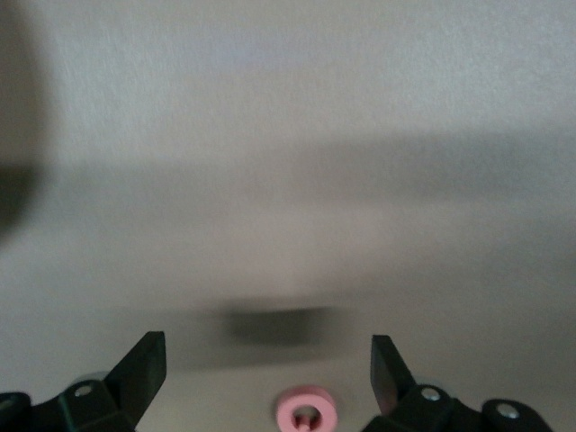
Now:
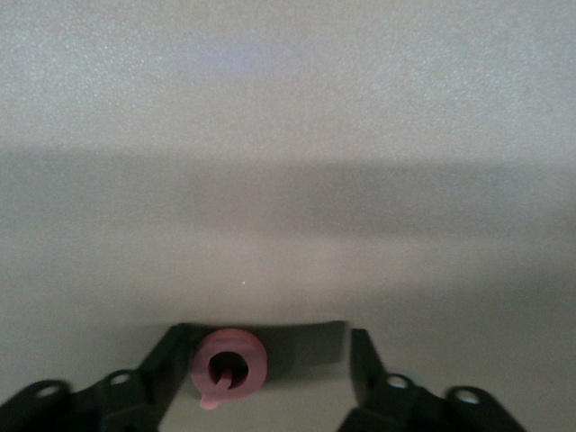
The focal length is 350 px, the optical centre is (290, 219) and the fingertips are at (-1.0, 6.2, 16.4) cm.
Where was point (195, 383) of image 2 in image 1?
[280, 427]
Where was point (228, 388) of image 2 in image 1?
[306, 431]
